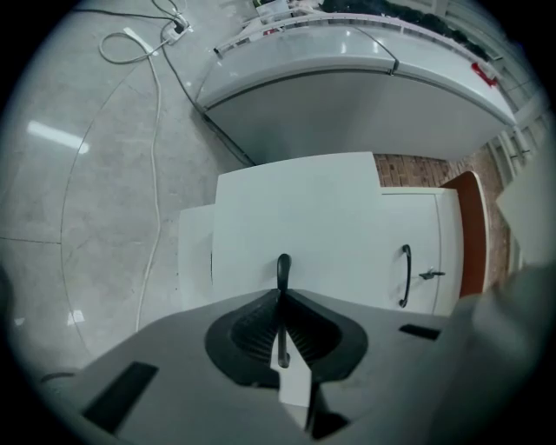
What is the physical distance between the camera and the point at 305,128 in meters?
0.489

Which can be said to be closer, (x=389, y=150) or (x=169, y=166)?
(x=169, y=166)

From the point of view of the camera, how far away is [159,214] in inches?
11.02

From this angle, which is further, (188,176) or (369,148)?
(369,148)

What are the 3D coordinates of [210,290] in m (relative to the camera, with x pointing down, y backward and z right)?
(0.171, -0.289, -0.175)

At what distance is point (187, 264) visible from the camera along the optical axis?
31.5cm

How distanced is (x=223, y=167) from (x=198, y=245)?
0.387 m

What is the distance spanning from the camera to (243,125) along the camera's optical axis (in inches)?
18.26

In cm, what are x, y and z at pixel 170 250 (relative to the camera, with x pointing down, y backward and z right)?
(7.8, -30.6, -31.0)

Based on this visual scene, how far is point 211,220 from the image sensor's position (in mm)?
308

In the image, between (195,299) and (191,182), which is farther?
(191,182)

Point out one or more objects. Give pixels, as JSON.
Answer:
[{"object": "handle", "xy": [282, 266]}]

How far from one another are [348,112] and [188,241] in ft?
2.295

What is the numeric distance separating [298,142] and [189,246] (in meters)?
0.639

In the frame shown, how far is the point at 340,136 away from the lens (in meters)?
0.518

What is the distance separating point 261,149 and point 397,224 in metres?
0.682

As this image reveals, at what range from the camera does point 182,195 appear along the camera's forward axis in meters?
0.349

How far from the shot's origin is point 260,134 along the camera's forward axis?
525mm
